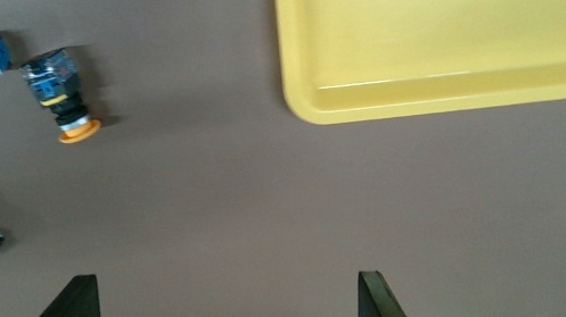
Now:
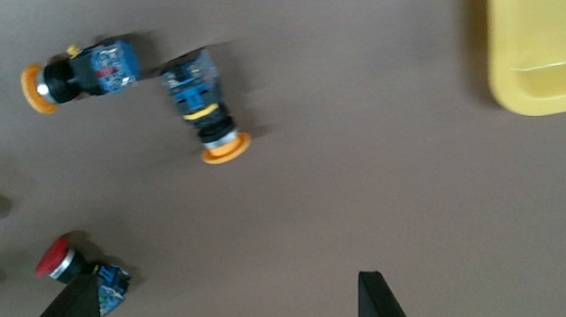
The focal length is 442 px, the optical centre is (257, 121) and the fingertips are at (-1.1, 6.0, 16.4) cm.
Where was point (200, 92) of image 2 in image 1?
[53, 84]
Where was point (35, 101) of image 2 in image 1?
out of view
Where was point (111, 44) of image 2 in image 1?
out of view
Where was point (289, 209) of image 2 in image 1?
[137, 187]
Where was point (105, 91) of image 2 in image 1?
out of view
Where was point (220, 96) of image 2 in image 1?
[75, 88]
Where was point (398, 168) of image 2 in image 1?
[222, 159]
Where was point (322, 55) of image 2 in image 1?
[161, 62]
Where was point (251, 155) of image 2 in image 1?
[100, 138]
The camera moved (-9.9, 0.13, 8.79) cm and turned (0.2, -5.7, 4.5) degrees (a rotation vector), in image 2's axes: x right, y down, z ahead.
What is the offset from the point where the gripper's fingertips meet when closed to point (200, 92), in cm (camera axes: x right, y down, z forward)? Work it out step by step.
In image 1: (53, 84)
Lens distortion: small
Corrected for the turn = (53, 84) rotated by (-0.2, 5.7, -4.5) degrees = (102, 101)
Parallax in x = 102 - 200 = -98 px
Pixels from centre = 102 - 257 = -155 px
Depth = (focal length · move right - pixels from centre · move ahead) / parallax = (442 · (-9.9) - (-155) · 8.79) / (-98) = (-4375.8 - (-1362.45)) / (-98) = -3013.35 / (-98) = 30.7 cm
Right of the camera = (x - centre x) · depth / focal length = (200 - 257) · 30.7 / 442 = -4.0 cm
Down from the camera = (y - centre y) · depth / focal length = (92 - 121) · 30.7 / 442 = -2.0 cm
Offset = (right, down, depth) - fingertips = (-4.0, -2.0, 30.7) - (-1.1, 6.0, 16.4) = (-2.9, -8.0, 14.3) cm
Between the fingers? no
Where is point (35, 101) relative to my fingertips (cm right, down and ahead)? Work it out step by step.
In image 1: out of view, so can't triangulate
Depth by eye ≈ 31.0 cm
Right of the camera = (x - centre x) · depth / focal length = (35 - 257) · 31.0 / 442 = -15.6 cm
Down from the camera = (y - centre y) · depth / focal length = (101 - 121) · 31.0 / 442 = -1.4 cm
Offset = (right, down, depth) - fingertips = (-15.6, -1.4, 31.0) - (-1.1, 6.0, 16.4) = (-14.5, -7.4, 14.6) cm
Between the fingers? no
